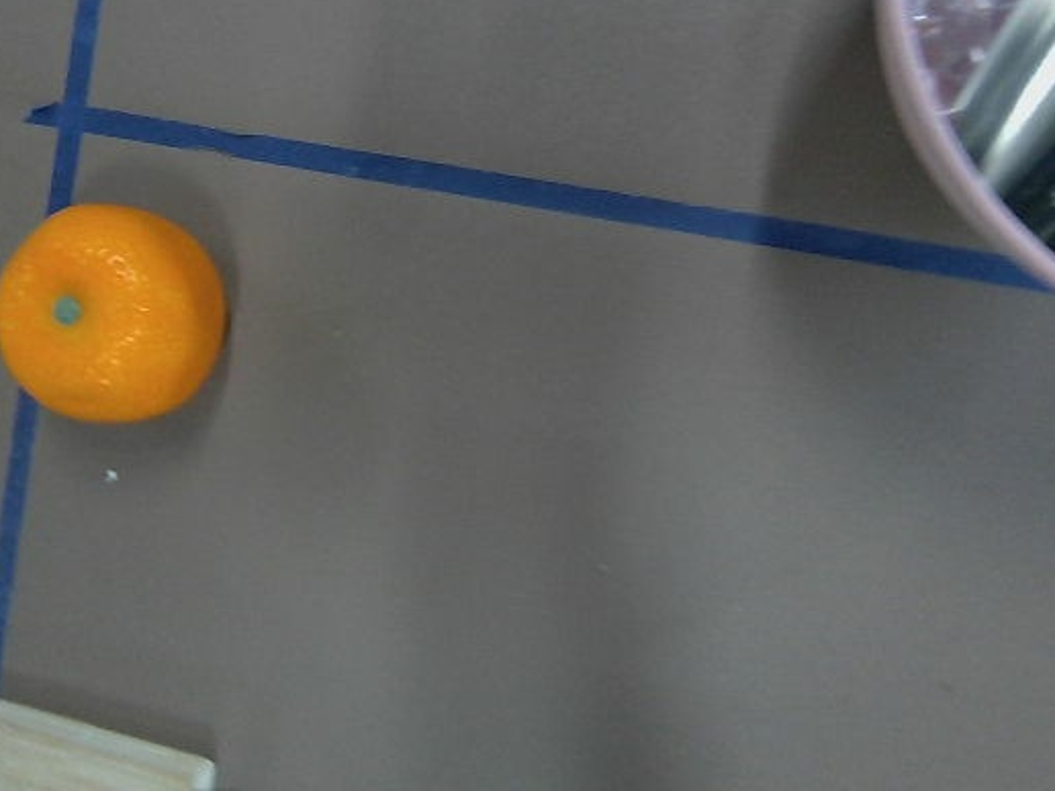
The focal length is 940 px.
<question>Looking at the picture, what's the actual width of the orange? Report lengths in cm. Roughly is fine.</question>
<answer>Probably around 7 cm.</answer>
